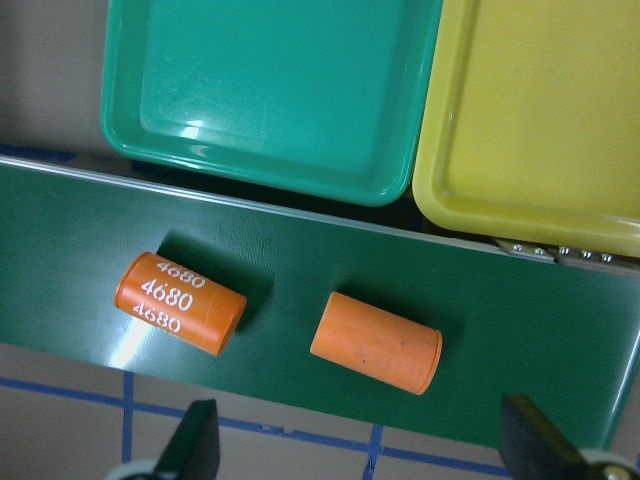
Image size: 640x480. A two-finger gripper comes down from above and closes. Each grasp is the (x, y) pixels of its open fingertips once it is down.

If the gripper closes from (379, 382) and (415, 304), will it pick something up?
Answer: Yes

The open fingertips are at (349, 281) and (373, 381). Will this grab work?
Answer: Yes

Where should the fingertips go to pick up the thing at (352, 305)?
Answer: [[360, 375], [391, 295]]

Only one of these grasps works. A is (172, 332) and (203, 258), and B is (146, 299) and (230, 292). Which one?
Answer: A

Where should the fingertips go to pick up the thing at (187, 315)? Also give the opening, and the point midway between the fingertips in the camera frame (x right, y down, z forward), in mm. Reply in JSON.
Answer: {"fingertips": [[157, 340], [194, 238]], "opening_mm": 87, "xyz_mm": [-108, 37, 341]}

